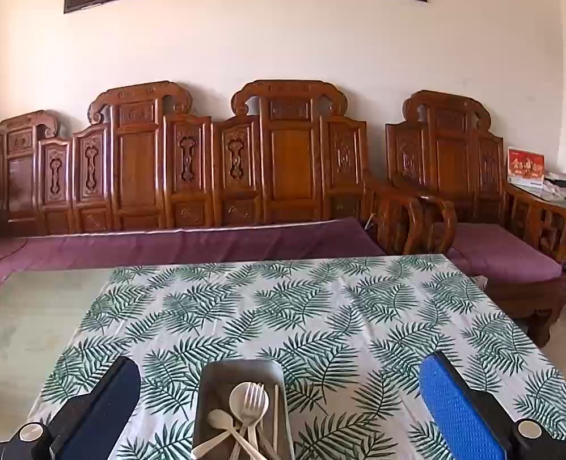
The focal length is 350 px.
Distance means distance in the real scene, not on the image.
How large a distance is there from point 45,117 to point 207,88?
85.5 centimetres

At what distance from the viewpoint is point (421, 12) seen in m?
1.411

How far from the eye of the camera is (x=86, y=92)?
1428 mm

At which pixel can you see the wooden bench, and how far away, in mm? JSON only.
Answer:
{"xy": [224, 168], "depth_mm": 1525}

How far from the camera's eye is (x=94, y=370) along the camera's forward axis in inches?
20.57

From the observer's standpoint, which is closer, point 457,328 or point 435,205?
point 457,328

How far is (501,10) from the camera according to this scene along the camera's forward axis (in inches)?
55.19

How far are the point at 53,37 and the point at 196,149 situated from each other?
1.035m

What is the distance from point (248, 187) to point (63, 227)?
949 millimetres

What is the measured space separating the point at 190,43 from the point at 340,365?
1.487 metres

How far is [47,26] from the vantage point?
127.4 centimetres

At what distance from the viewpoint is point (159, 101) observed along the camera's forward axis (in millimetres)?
1449

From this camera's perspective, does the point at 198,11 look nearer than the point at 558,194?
Yes

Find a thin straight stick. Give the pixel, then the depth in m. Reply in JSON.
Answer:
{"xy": [275, 412], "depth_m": 0.457}

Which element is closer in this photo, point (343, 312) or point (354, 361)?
point (354, 361)

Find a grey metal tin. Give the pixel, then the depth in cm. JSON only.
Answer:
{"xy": [243, 426], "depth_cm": 41.3}

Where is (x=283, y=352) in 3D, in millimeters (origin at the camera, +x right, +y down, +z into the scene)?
(2, 217, 594)

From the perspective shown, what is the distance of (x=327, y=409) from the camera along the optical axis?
1.537 feet

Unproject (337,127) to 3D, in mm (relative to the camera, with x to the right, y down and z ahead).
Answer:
(247, -467, 1531)

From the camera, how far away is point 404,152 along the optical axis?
1.573m
